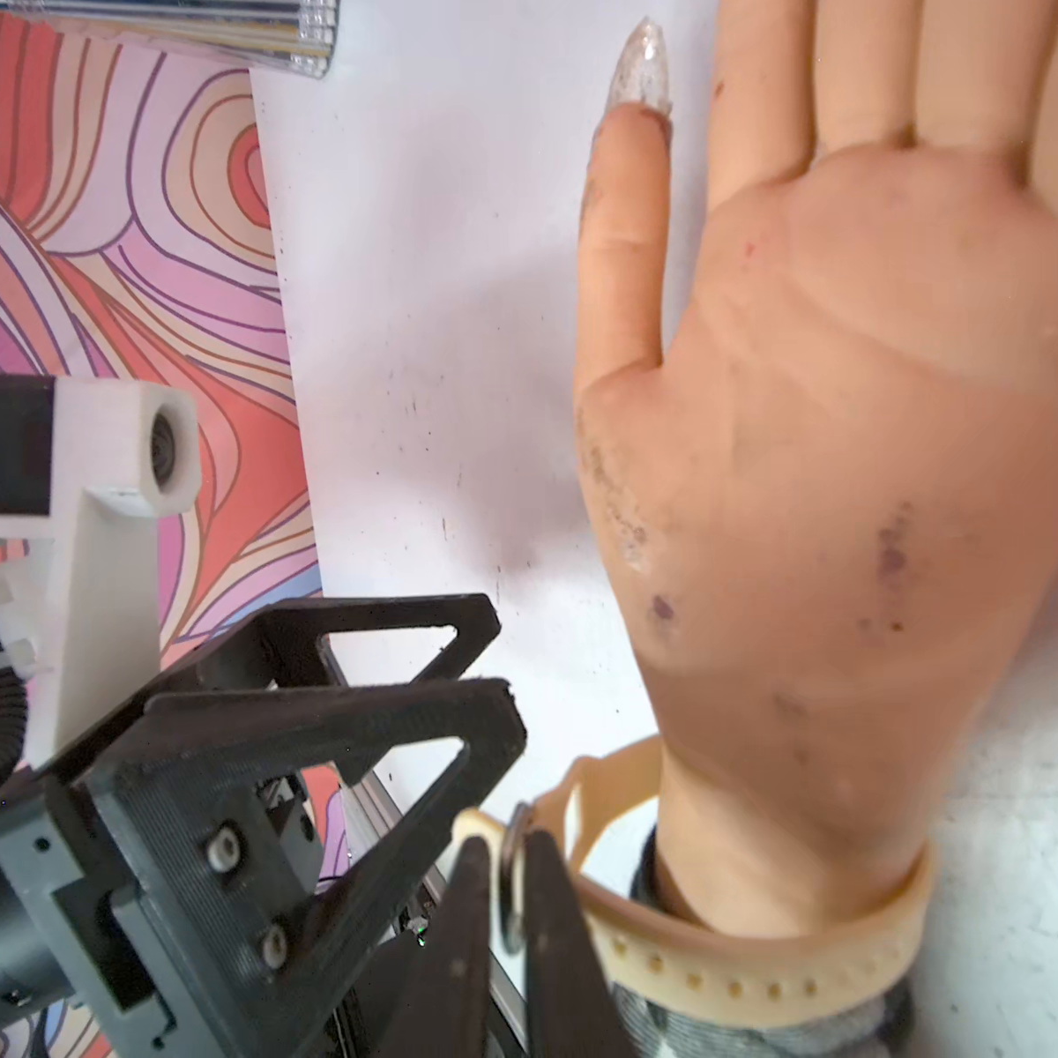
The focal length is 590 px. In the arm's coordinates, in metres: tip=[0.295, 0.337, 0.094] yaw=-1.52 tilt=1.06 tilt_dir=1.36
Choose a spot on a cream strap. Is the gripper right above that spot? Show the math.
Cream strap: pixel (741, 982)
Where the gripper would land: (705, 784)
Offset right in the picture ~ 0.021 m
Offset up in the picture ~ -0.016 m
Picture right, in the arm's axes = (cos(yaw), sin(yaw)) = (cos(-1.52), sin(-1.52)) = (0.051, -0.999)
Picture up, in the arm's axes = (-sin(yaw), cos(yaw)) = (0.999, 0.051)
Move = offset right * picture right + offset up * picture up = 0.021 * (0.051, -0.999) + (-0.016) * (0.999, 0.051) = (-0.015, -0.022) m
New position = tip + move = (0.295, 0.337) + (-0.015, -0.022) = (0.280, 0.315) m
Length of the move = sqrt((-0.015)**2 + (-0.022)**2) = 0.027 m
Lined up (within 0.02 m)? 0.027 >= 0.02, so no
